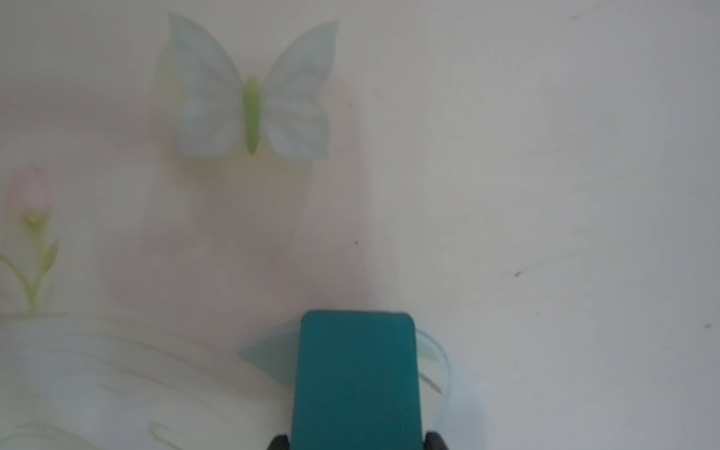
Input: Give an estimate of the distance between the teal block @ (354, 382) and the spot at pixel (286, 281). [mm]
Output: 31 mm
Input: Distance, the spot at pixel (603, 47) to the spot at pixel (451, 401), in mm?
Output: 97 mm
Input: Range to the teal block @ (354, 382), in mm?
Output: 93 mm
